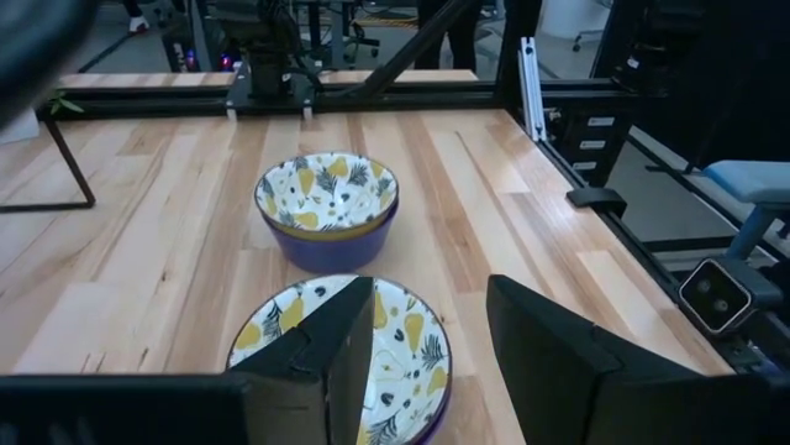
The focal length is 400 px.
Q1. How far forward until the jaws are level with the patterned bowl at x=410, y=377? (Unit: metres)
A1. 0.102 m

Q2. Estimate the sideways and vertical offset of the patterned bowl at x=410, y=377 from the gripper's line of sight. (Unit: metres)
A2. left: 0.003 m, then down: 0.115 m

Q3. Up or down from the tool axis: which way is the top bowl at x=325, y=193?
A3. down

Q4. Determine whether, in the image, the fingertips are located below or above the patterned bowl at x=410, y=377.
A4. above

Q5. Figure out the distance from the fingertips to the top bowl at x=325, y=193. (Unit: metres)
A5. 0.301 m

